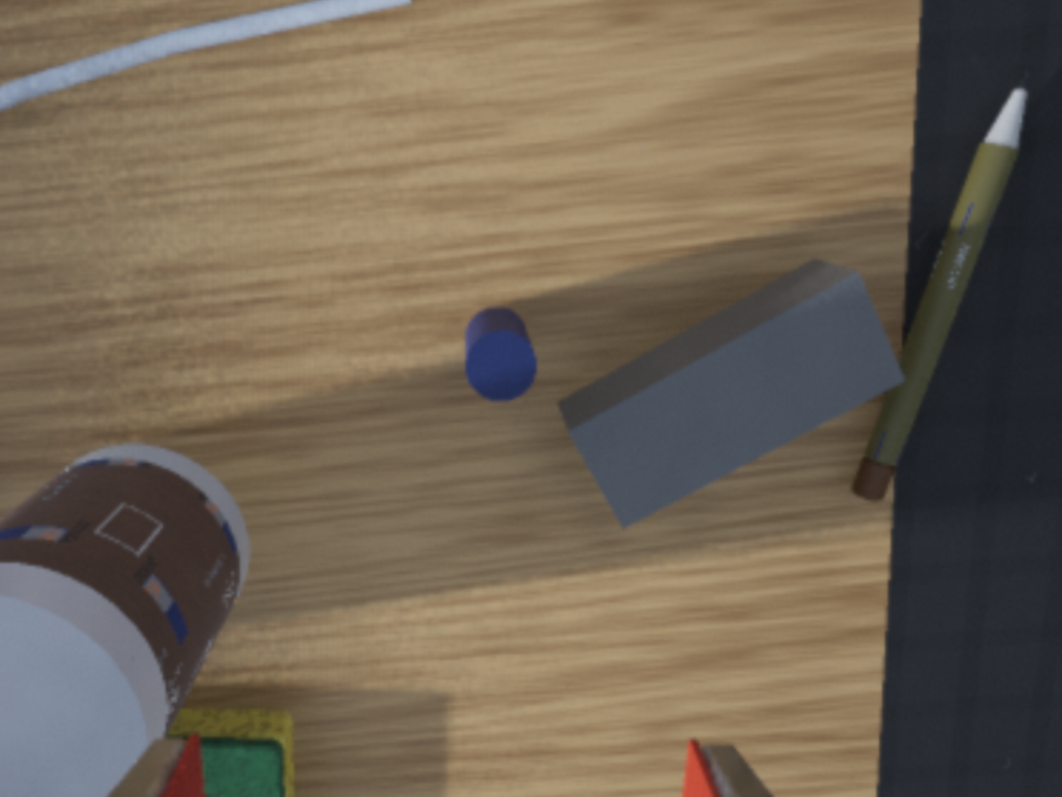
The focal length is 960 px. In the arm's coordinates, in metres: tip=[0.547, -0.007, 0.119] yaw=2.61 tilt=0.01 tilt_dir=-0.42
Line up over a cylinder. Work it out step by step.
Cylinder: pixel (498, 355)
Going straight down, the gripper lands at: (456, 397)
Offset right in the picture ≈ 0.012 m
Offset up in the picture ≈ 0.022 m
Picture right, in the arm's axes = (cos(yaw), sin(yaw)) = (cos(2.61), sin(2.61)) = (-0.862, 0.507)
Picture up, in the arm's axes = (-sin(yaw), cos(yaw)) = (-0.507, -0.862)
Move = offset right × picture right + offset up × picture up = 0.012 × (-0.862, 0.507) + 0.022 × (-0.507, -0.862) = (-0.021, -0.013) m
New position = tip + move = (0.547, -0.007) + (-0.021, -0.013) = (0.526, -0.020) m
Length of the move = √((-0.021)² + (-0.013)²) = 0.025 m
Lined up to begin with (within 0.02 m)? 0.025 ≥ 0.02, so no
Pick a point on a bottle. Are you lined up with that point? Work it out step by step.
Bottle: pixel (15, 689)
Going straight down, the gripper lands at: (456, 397)
Offset right in the picture ≈ -0.088 m
Offset up in the picture ≈ -0.033 m
Picture right, in the arm's axes = (cos(yaw), sin(yaw)) = (cos(2.61), sin(2.61)) = (-0.862, 0.507)
Picture up, in the arm's axes = (-sin(yaw), cos(yaw)) = (-0.507, -0.862)
Move = offset right × picture right + offset up × picture up = -0.088 × (-0.862, 0.507) + (-0.033) × (-0.507, -0.862) = (0.093, -0.016) m
New position = tip + move = (0.547, -0.007) + (0.093, -0.016) = (0.640, -0.023) m
Length of the move = √(0.093² + (-0.016)²) = 0.094 m
Lined up (within 0.02 m)? 0.094 ≥ 0.02, so no
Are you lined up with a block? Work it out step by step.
Block: pixel (732, 389)
Going straight down, the gripper lands at: (456, 397)
Offset right in the picture ≈ 0.077 m
Offset up in the picture ≈ 0.013 m
Picture right, in the arm's axes = (cos(yaw), sin(yaw)) = (cos(2.61), sin(2.61)) = (-0.862, 0.507)
Picture up, in the arm's axes = (-sin(yaw), cos(yaw)) = (-0.507, -0.862)
Move = offset right × picture right + offset up × picture up = 0.077 × (-0.862, 0.507) + 0.013 × (-0.507, -0.862) = (-0.073, 0.028) m
New position = tip + move = (0.547, -0.007) + (-0.073, 0.028) = (0.474, 0.021) m
Length of the move = √((-0.073)² + 0.028²) = 0.078 m
Lined up (within 0.02 m)? 0.078 ≥ 0.02, so no
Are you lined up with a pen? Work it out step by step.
Pen: pixel (943, 298)
Going straight down, the gripper lands at: (456, 397)
Offset right in the picture ≈ 0.144 m
Offset up in the picture ≈ 0.036 m
Picture right, in the arm's axes = (cos(yaw), sin(yaw)) = (cos(2.61), sin(2.61)) = (-0.862, 0.507)
Picture up, in the arm's axes = (-sin(yaw), cos(yaw)) = (-0.507, -0.862)
Move = offset right × picture right + offset up × picture up = 0.144 × (-0.862, 0.507) + 0.036 × (-0.507, -0.862) = (-0.142, 0.042) m
New position = tip + move = (0.547, -0.007) + (-0.142, 0.042) = (0.405, 0.035) m
Length of the move = √((-0.142)² + 0.042²) = 0.148 m
Lined up (within 0.02 m)? 0.148 ≥ 0.02, so no
